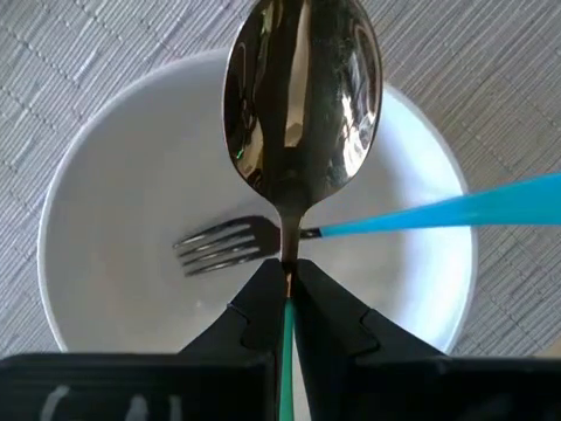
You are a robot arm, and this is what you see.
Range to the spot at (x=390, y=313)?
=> ~0.21 m.
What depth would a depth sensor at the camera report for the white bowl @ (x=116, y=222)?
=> ~0.18 m.
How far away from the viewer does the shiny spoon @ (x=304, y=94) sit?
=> ~0.09 m.
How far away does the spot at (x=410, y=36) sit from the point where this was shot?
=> ~0.18 m.
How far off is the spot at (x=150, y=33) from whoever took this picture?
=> ~0.17 m.
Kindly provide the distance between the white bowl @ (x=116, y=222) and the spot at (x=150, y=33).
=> ~0.09 m.
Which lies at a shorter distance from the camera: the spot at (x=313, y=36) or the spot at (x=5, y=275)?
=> The spot at (x=313, y=36).
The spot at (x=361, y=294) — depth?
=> ~0.21 m.
